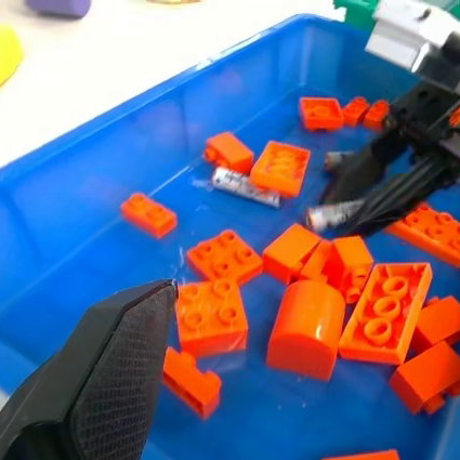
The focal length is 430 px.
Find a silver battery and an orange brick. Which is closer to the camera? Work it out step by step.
Silver battery: pixel (231, 181), depth ~ 26.8 cm
Orange brick: pixel (377, 334), depth ~ 19.5 cm
Depths: 19.5 < 26.8
Closer to the camera: orange brick
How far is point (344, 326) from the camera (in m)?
0.210
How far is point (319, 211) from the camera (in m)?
0.262
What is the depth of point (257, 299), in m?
0.226
